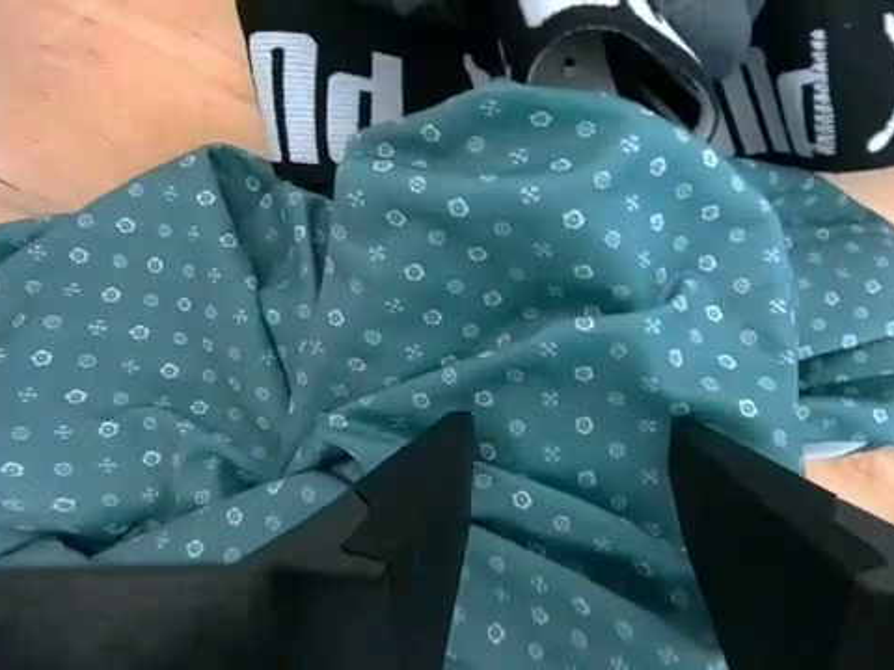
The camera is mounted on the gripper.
How far to go forward till I'm level with the teal dotted cloth at (477, 296) (metres)? A rough figure will do. Approximately 0.01 m.
Does the teal dotted cloth at (477, 296) lie left or right of the jaws? I'd say left.
